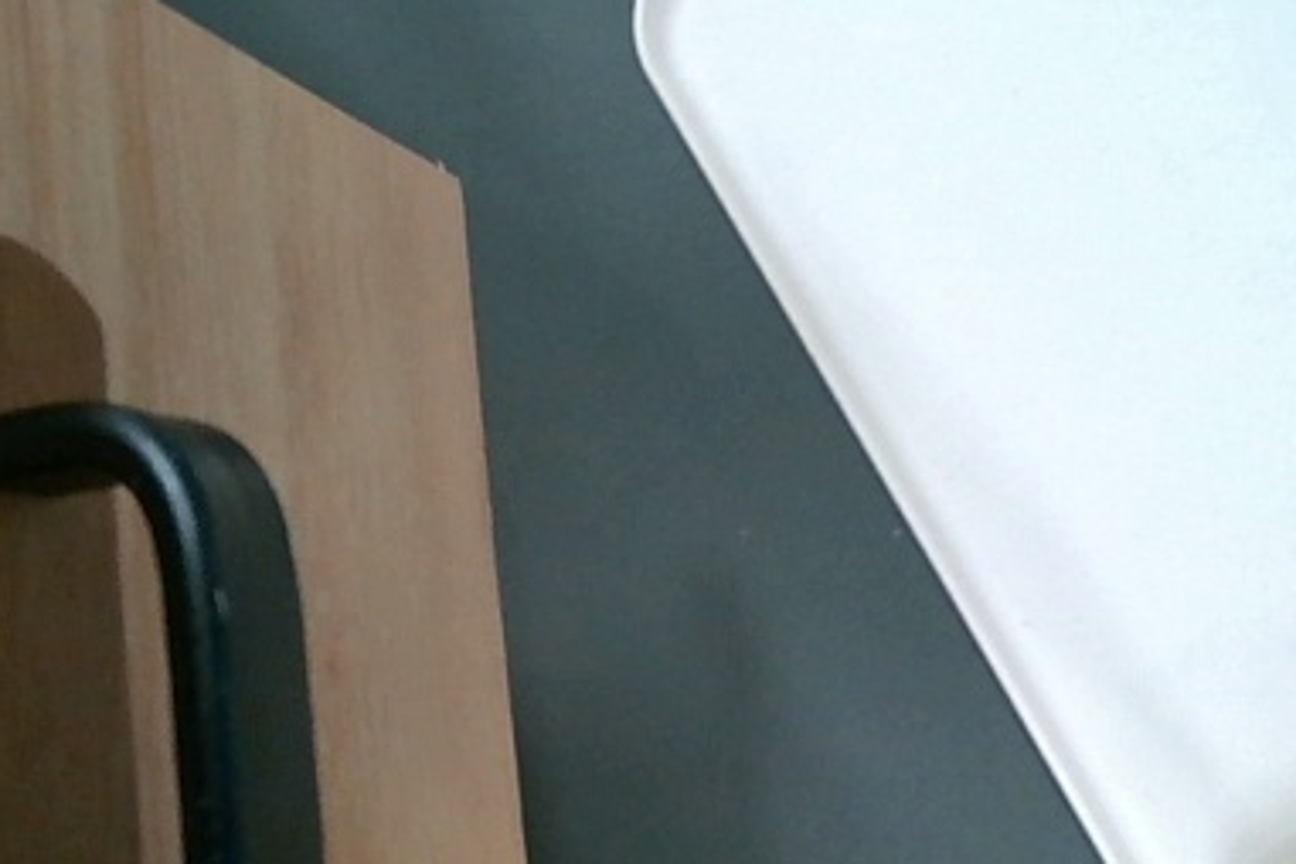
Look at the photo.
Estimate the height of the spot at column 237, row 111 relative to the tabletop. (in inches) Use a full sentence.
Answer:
Relative to the tabletop, the height of the spot at column 237, row 111 is 7.8 in.
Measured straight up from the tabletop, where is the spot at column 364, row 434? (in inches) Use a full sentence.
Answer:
Relative to the tabletop, the height of the spot at column 364, row 434 is 7.0 in.
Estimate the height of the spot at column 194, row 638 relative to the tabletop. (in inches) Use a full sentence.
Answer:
Relative to the tabletop, the height of the spot at column 194, row 638 is 10.8 in.
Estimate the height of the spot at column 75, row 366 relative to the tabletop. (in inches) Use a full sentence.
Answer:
The spot at column 75, row 366 is 9.8 in above the tabletop.
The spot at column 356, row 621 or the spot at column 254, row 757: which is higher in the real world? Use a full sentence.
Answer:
The one that's higher is the spot at column 254, row 757.
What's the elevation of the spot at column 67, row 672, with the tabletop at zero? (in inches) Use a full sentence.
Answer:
Relative to the tabletop, the height of the spot at column 67, row 672 is 10.1 in.
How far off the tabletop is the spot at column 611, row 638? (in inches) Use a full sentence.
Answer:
The spot at column 611, row 638 is 0.0 in above the tabletop.
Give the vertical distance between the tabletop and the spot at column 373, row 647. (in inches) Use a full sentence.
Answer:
Measured up from the tabletop, the spot at column 373, row 647 is at 7.3 in.
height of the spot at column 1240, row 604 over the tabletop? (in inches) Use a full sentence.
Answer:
The spot at column 1240, row 604 is 0.0 in above the tabletop.
